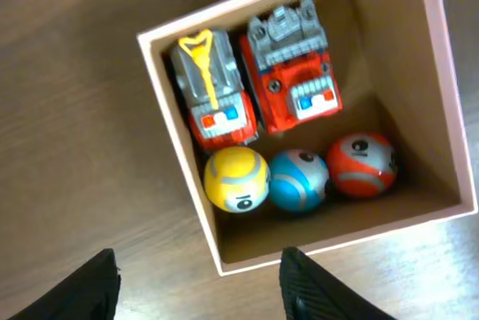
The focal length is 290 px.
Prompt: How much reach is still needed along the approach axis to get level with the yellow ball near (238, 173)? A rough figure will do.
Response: 5 in

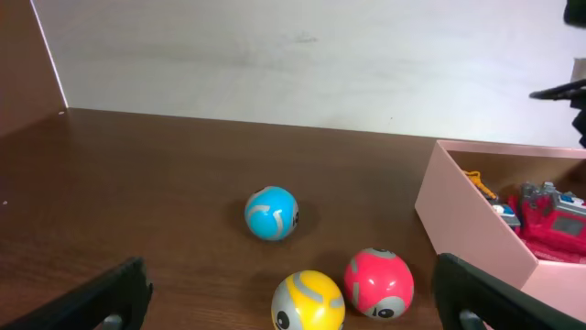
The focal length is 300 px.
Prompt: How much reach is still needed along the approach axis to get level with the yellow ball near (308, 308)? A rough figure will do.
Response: 3 in

